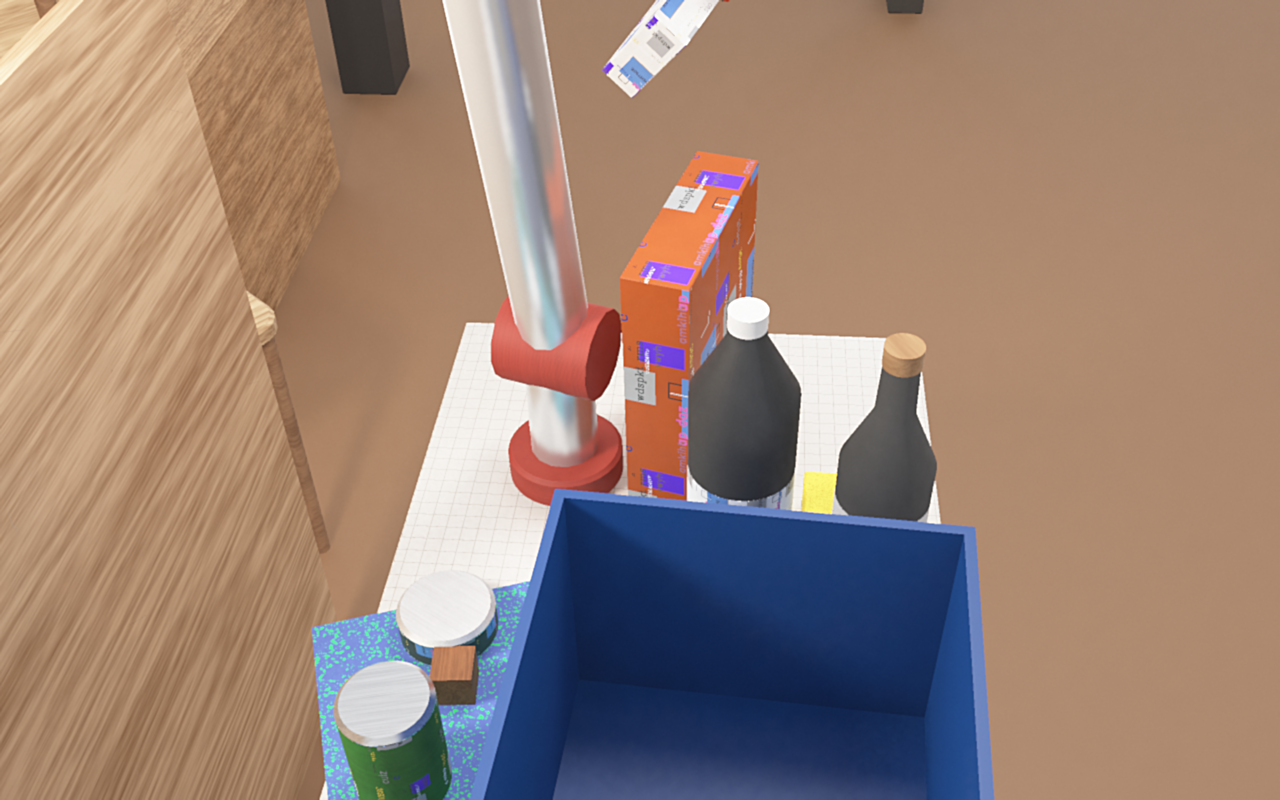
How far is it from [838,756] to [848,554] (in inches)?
7.52

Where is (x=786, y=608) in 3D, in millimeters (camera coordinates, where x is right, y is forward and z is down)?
(111, 964, 158)

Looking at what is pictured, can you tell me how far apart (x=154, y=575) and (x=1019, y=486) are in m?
1.40

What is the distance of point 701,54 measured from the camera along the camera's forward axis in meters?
3.32

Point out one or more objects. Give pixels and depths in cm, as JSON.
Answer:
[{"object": "box", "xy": [682, 311], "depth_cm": 101.9}, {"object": "cube", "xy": [455, 674], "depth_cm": 103.1}]

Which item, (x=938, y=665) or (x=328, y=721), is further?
(x=328, y=721)

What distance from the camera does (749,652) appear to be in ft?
3.30

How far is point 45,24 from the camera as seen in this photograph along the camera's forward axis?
104.0 centimetres

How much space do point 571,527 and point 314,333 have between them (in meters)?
1.64

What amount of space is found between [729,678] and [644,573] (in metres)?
0.14

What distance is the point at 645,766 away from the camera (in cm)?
99.9

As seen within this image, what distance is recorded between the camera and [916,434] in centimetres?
95.3

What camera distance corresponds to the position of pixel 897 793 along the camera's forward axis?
97.7 centimetres

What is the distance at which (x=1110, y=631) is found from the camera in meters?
1.88

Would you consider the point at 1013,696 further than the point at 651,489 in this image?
Yes

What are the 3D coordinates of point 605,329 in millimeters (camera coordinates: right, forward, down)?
(-31, 1127, -63)

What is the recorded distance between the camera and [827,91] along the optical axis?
3.15 m

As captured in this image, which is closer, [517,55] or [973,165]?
[517,55]
